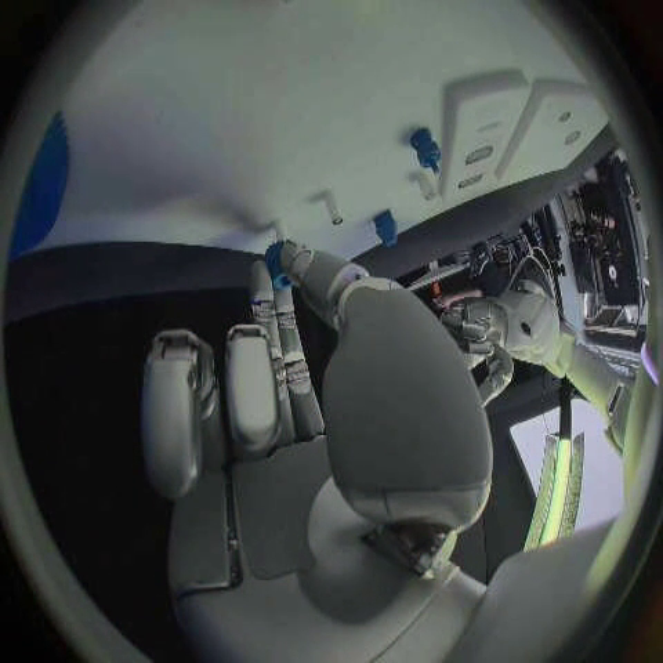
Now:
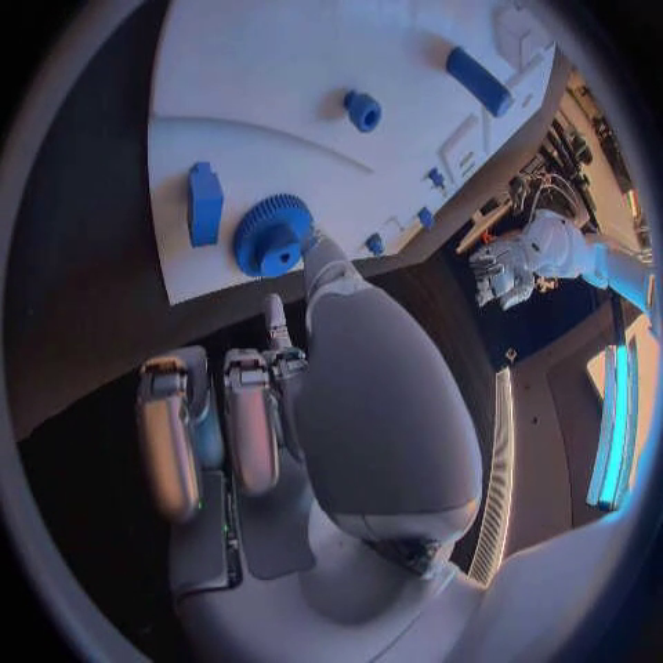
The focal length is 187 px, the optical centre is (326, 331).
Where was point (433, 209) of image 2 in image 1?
[400, 221]
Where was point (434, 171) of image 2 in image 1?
[425, 135]
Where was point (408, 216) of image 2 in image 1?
[357, 210]
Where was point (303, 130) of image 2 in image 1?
out of view
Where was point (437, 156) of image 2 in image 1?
[441, 101]
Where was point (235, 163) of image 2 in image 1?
out of view
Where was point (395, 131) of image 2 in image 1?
out of view
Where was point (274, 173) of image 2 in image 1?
out of view
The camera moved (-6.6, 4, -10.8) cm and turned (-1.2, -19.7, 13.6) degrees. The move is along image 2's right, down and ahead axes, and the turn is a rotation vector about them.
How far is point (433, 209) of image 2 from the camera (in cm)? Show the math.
Match in image 1: (400, 221)
Lens distortion: too large to triangulate
Depth by eye ≈ 26.4 cm
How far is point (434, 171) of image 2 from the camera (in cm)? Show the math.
Match in image 1: (425, 135)
Lens distortion: too large to triangulate
Depth by eye ≈ 16.1 cm
